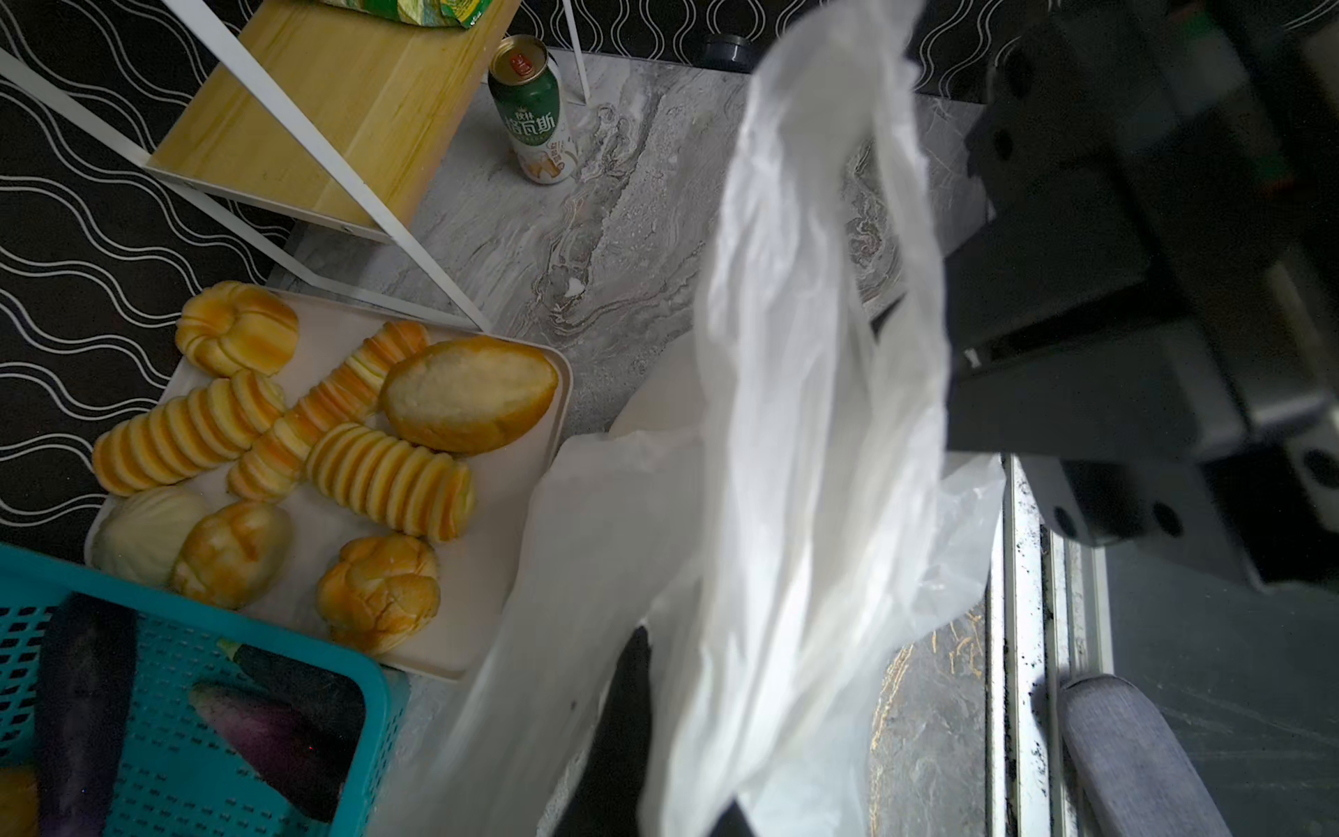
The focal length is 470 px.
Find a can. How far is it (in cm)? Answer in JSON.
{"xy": [523, 79], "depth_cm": 40.5}
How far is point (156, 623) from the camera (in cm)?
39.0
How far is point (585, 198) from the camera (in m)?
0.504
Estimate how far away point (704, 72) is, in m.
0.549
